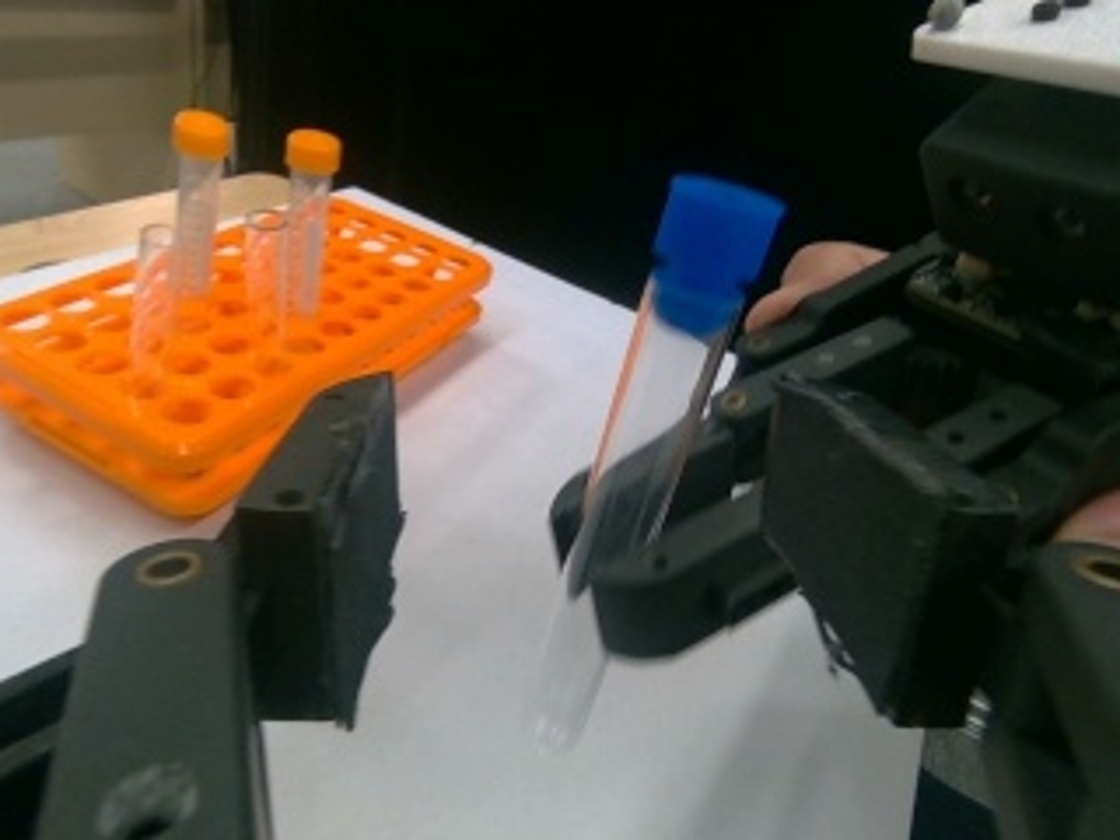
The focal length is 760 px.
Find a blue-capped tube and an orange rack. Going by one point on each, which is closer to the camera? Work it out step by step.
Blue-capped tube: at (722, 218), depth ≈ 10.7 cm
Orange rack: at (180, 435), depth ≈ 27.1 cm
Depths: 10.7 < 27.1
Closer to the camera: blue-capped tube
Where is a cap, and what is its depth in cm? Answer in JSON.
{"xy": [201, 131], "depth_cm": 29.8}
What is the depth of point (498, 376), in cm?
43.6
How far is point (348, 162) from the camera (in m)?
1.454
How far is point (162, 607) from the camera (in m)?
0.065
